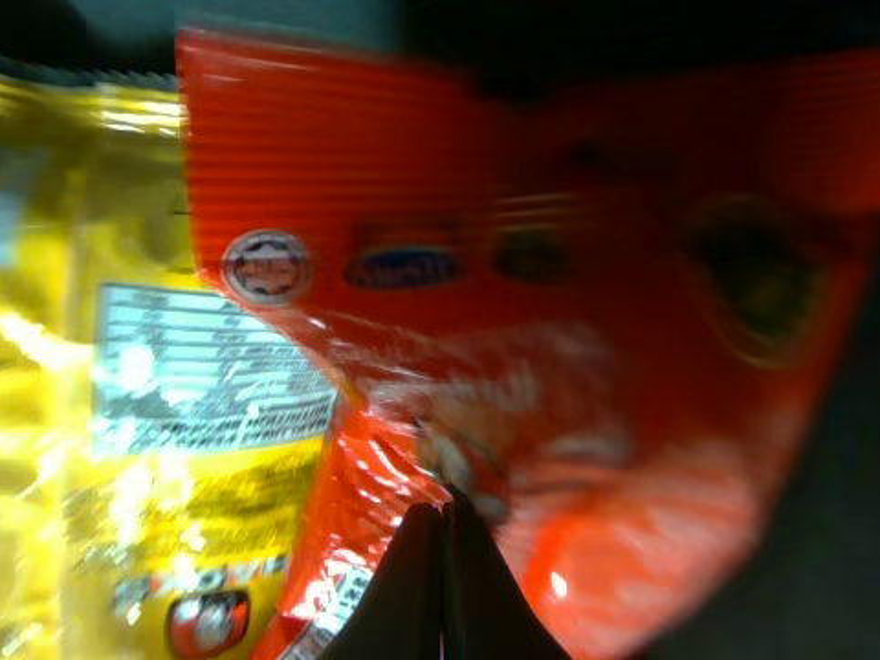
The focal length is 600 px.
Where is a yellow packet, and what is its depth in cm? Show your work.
Pixel: (204, 396)
Edges: (86, 372), (325, 380)
Size in the image = √((325 − 86)² + (380 − 372)²) = 239 px
Physical size ≈ 3.8 cm
Distance from the camera = focal length × physical size ÷ size in the image = 600 × 3.8 ÷ 239 = 9.5 cm
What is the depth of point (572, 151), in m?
0.11
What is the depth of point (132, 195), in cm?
9.0
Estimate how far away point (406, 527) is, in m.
0.08
